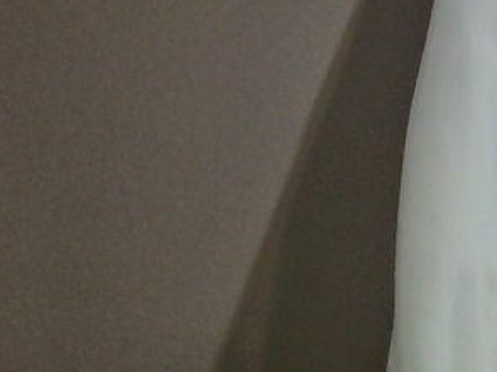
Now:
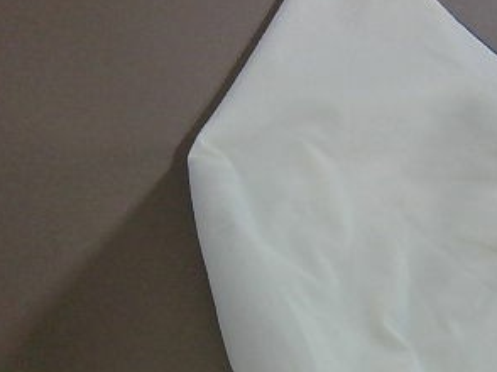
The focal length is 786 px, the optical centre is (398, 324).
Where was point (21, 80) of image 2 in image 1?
out of view
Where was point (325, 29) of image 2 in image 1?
out of view
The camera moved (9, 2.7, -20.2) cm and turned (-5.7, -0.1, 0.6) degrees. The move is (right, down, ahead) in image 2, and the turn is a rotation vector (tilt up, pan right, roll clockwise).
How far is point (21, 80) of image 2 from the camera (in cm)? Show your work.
In image 1: out of view, so can't triangulate
Depth by eye ≈ 35.2 cm
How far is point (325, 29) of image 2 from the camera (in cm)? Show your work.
In image 1: out of view, so can't triangulate
Depth by eye ≈ 43.1 cm
